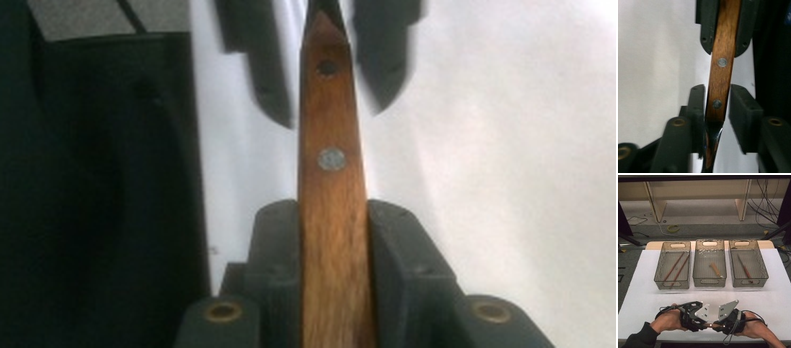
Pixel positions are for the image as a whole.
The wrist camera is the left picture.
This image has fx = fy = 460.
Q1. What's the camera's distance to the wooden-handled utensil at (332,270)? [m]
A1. 0.082 m.

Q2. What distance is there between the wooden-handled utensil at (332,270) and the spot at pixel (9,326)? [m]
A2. About 0.141 m apart.

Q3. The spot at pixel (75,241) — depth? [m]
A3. The camera is 0.177 m from the spot at pixel (75,241).

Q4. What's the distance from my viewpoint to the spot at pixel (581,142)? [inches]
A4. 6.8 in or so.

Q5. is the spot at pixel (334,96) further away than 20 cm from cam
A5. No.

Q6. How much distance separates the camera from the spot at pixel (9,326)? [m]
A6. Somewhere near 0.159 m.

